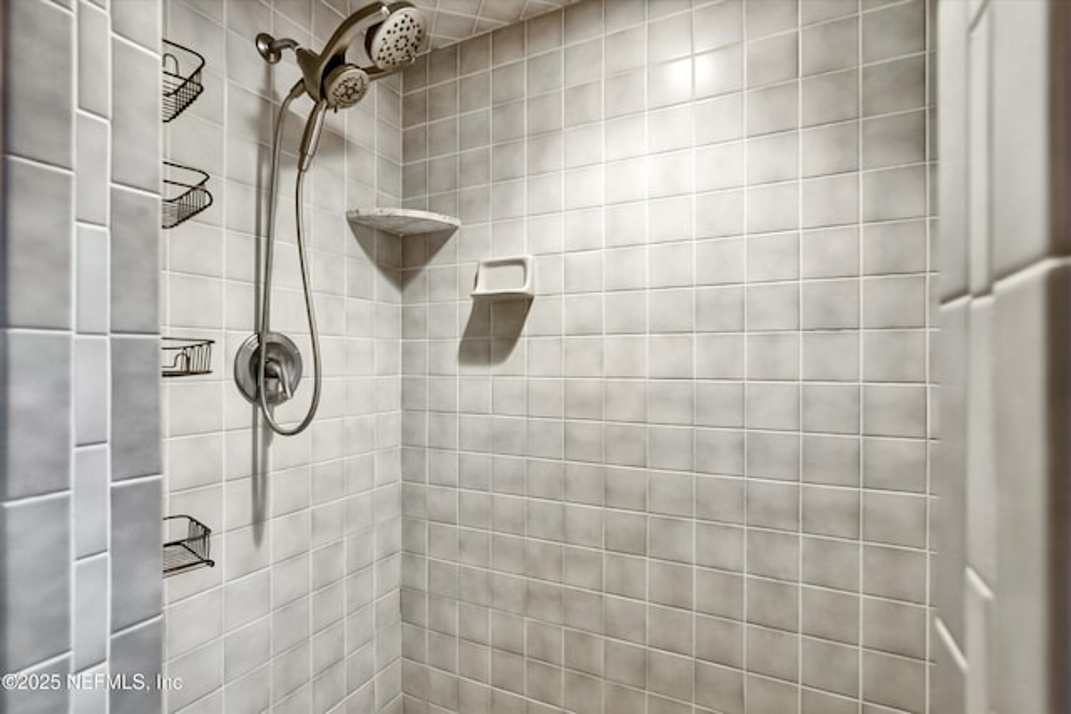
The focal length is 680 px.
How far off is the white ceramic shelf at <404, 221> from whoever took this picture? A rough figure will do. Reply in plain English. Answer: The white ceramic shelf at <404, 221> appears at a camera distance of 1.7 m.
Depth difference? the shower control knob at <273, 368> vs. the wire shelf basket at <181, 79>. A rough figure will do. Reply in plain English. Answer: Compared with the wire shelf basket at <181, 79>, the shower control knob at <273, 368> is farther from the lens by 0.3 m.
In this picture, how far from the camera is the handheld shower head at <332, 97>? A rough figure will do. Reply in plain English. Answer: Relative to the camera, the handheld shower head at <332, 97> sits at a depth of 1.4 m.
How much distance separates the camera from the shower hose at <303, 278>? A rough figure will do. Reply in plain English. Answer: The distance between the lens and the shower hose at <303, 278> is 1.5 m.
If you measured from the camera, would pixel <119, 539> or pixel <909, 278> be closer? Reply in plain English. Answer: Of pixel <119, 539> and pixel <909, 278>, nearest the camera position is pixel <119, 539>.
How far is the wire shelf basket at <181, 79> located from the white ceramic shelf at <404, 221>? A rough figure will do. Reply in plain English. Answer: distance from the wire shelf basket at <181, 79> to the white ceramic shelf at <404, 221> is roughly 0.6 m
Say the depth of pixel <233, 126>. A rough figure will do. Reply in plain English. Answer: The range from the camera to pixel <233, 126> is 1.4 m.
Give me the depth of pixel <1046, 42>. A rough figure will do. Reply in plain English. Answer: The distance from the camera to pixel <1046, 42> is 0.4 m.
